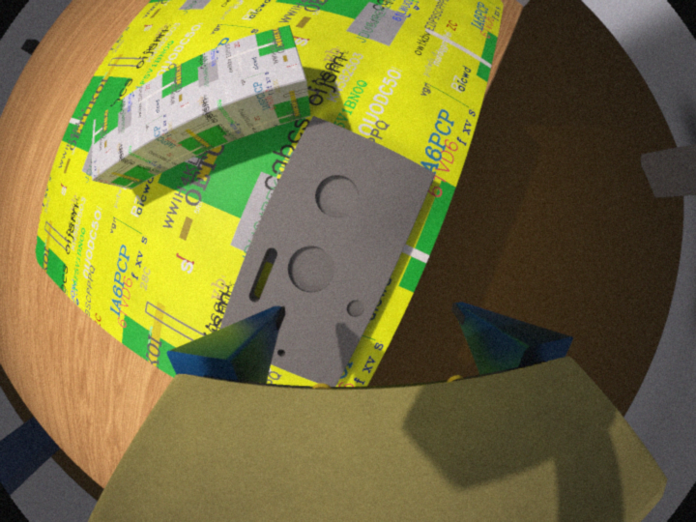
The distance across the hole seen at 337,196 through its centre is 2.9 cm.
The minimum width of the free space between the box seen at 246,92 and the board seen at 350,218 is 0.7 cm.
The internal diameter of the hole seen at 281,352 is 0.6 cm.
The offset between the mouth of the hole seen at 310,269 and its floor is 0.4 cm.
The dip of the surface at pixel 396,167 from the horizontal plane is 0°.
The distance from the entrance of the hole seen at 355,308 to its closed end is 0.4 cm.
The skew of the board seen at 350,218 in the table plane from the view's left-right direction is 65°.
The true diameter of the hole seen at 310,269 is 3.2 cm.
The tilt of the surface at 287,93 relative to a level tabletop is 90°.
